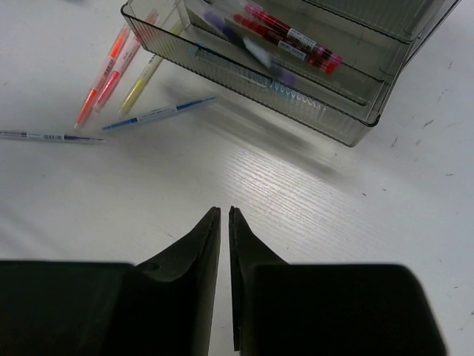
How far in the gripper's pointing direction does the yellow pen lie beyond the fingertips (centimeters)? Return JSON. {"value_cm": 24.4}
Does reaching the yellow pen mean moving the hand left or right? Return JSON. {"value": "left"}
